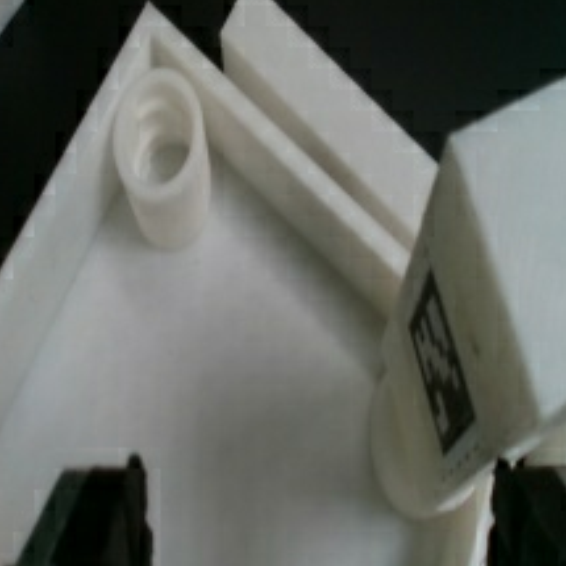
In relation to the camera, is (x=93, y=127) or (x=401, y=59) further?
(x=401, y=59)

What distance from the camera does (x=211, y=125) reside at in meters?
0.170

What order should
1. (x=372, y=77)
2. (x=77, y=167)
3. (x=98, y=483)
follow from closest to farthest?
(x=98, y=483) → (x=77, y=167) → (x=372, y=77)

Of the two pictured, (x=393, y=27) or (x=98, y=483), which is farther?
(x=393, y=27)

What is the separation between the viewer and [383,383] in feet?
0.529

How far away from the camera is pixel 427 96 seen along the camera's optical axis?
19.6 centimetres

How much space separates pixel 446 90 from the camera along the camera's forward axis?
197 millimetres

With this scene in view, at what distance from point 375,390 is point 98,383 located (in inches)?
4.16

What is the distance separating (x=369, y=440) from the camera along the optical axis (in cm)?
15.8

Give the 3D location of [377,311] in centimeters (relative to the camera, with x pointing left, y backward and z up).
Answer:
(-3.9, -16.9, -0.7)

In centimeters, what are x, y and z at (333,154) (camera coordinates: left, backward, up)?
(-1.9, -15.5, 2.7)

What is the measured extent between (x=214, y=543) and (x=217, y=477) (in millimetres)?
13

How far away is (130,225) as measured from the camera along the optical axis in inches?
6.85

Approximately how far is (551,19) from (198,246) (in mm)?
188

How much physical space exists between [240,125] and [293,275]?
1.59 inches

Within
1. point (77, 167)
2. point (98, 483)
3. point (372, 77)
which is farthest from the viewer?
point (372, 77)

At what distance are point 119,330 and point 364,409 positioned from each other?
97mm

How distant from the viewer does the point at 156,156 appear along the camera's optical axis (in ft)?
0.575

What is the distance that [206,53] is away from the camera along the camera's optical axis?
19.7cm

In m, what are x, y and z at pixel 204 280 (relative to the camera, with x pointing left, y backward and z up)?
(0.032, -0.170, 0.001)

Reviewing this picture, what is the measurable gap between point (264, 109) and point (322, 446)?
0.078 m

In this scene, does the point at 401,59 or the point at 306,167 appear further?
the point at 401,59

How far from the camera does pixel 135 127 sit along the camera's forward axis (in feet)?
0.516
